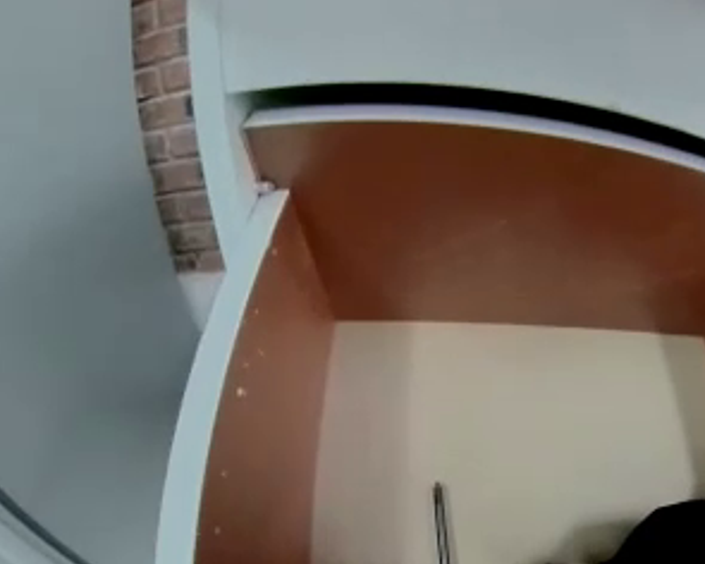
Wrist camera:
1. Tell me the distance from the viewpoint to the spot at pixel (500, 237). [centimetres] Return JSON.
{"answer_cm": 17.1}
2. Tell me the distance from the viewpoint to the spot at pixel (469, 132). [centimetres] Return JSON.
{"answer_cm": 13.5}
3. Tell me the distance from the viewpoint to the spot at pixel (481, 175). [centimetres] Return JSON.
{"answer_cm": 14.8}
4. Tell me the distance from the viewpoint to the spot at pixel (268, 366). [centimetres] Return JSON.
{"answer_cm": 14.0}
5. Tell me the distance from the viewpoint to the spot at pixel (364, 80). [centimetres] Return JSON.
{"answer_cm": 13.2}
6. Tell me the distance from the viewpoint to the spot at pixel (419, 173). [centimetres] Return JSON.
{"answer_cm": 15.4}
